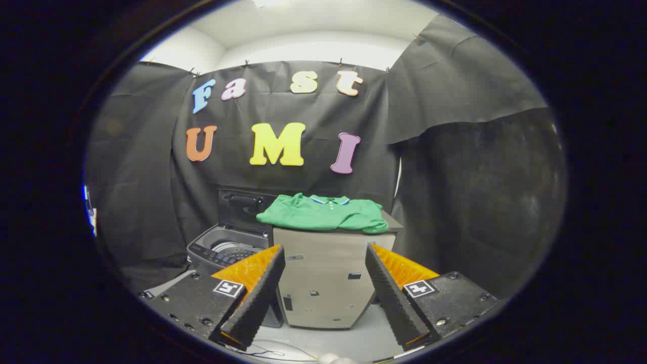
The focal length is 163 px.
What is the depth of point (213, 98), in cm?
89.8
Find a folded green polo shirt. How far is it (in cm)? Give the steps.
Pixel: (324, 212)
Opposite edges: (265, 209), (383, 217)
Size in the image = √((383 − 265)² + (217 − 209)²) = 118 px
Physical size ≈ 36.2 cm
Depth = focal length × physical size ÷ size in the image = 163 × 36.2 ÷ 118 = 50.0 cm
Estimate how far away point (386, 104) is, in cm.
99.0
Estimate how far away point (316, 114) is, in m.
0.988
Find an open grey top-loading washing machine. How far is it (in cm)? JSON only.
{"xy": [222, 250], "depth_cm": 63.7}
